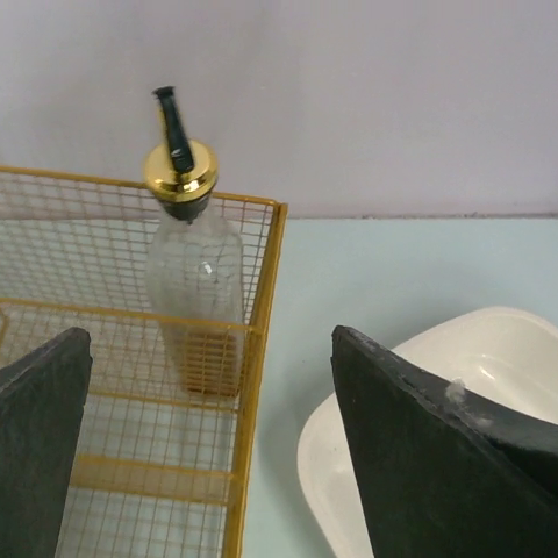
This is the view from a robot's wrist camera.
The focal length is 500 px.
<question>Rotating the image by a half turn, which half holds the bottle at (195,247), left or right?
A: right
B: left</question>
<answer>A</answer>
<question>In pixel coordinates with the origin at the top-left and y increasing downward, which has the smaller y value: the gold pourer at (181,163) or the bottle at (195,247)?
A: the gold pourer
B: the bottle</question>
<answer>A</answer>
